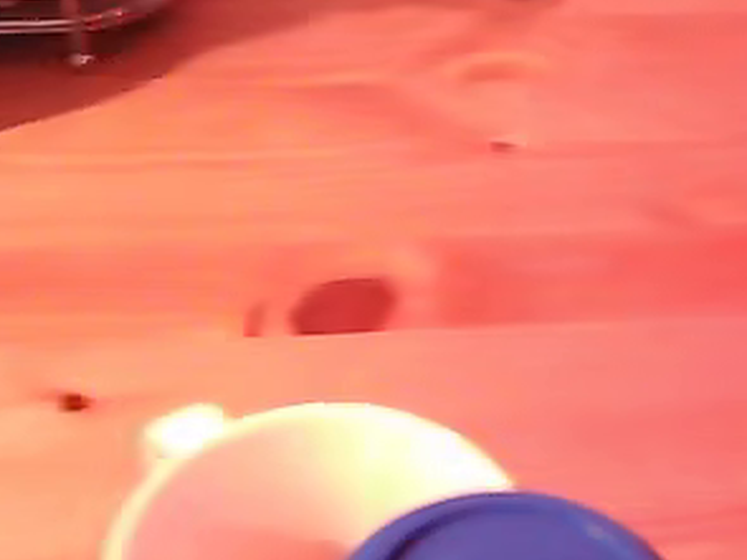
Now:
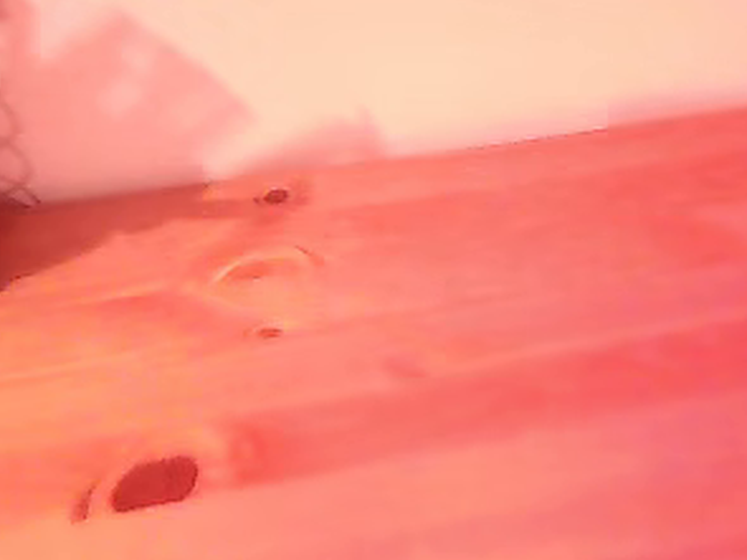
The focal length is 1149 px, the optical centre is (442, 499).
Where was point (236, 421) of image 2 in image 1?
[451, 246]
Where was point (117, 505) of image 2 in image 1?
[297, 325]
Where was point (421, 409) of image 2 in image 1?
[681, 262]
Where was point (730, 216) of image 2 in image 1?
out of view
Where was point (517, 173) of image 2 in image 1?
out of view
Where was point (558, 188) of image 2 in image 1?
out of view
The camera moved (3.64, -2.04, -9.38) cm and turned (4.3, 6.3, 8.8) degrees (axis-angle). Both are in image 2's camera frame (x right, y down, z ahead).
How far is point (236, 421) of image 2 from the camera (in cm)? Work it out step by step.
In image 1: (451, 246)
Lens distortion: small
Corrected for the turn = (451, 246) rotated by (-4.3, -6.3, -8.8) degrees = (293, 345)
Parallax in y = 345 - 421 = -76 px
Pixels from centre = 345 - 499 = -154 px
Depth = (focal length * move down - pixels from centre * move ahead) / parallax = (1149 * (-2.04) - (-154) * (-9.38)) / (-76) = (-2343.96 - 1444.52) / (-76) = -3788.48 / (-76) = 49.8 cm
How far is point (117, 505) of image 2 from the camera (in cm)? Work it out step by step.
In image 1: (297, 325)
Lens distortion: small
Corrected for the turn = (297, 325) rotated by (-4.3, -6.3, -8.8) degrees = (150, 444)
Parallax in y = 444 - 505 = -61 px
Pixels from centre = 444 - 499 = -55 px
Depth = (focal length * move down - pixels from centre * move ahead) / parallax = (1149 * (-2.04) - (-55) * (-9.38)) / (-61) = (-2343.96 - 515.9) / (-61) = -2859.86 / (-61) = 46.9 cm
